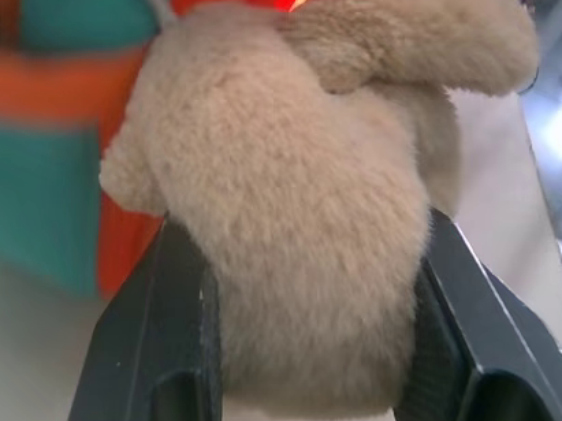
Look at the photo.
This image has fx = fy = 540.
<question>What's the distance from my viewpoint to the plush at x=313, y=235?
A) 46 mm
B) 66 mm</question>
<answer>B</answer>
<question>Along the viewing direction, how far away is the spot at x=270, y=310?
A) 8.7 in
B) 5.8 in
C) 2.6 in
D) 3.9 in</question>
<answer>C</answer>
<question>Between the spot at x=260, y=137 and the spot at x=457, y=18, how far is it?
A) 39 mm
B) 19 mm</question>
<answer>A</answer>
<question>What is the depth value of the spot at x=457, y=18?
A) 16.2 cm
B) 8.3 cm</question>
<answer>B</answer>
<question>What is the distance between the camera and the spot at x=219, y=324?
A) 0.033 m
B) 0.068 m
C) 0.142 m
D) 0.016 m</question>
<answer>B</answer>
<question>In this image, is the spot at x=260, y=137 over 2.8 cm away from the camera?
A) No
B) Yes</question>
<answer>B</answer>
